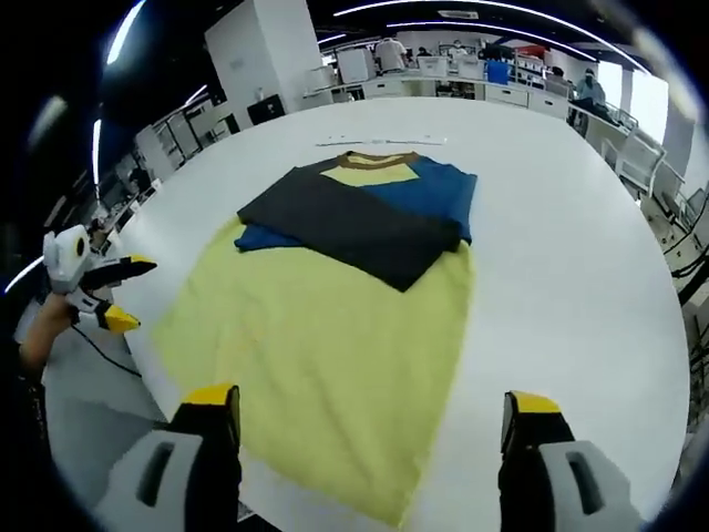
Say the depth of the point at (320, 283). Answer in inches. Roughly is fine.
About 9 inches

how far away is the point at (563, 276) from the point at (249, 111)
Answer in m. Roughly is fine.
About 3.11 meters

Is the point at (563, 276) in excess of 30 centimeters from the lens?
No

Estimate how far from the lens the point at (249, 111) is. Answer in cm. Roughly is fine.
About 194 centimeters

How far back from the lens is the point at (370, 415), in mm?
About 139 millimeters

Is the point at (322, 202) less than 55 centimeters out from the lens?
Yes

